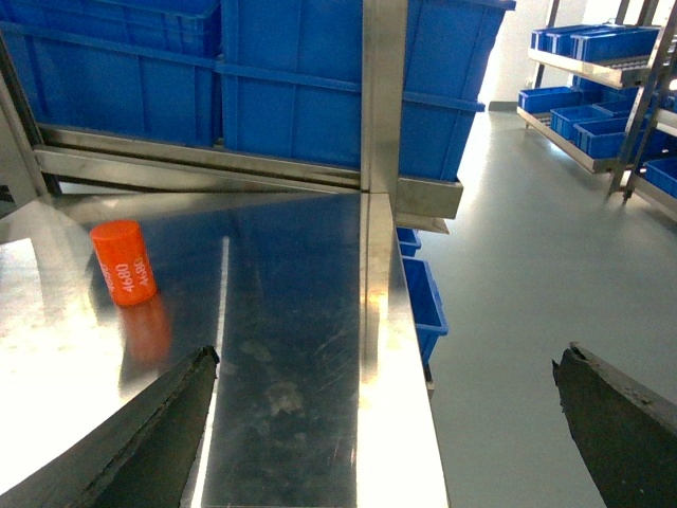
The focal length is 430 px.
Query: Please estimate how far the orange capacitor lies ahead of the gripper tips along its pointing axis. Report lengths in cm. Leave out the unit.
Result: 30.2
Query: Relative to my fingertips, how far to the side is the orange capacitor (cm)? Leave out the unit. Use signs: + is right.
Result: -24.5
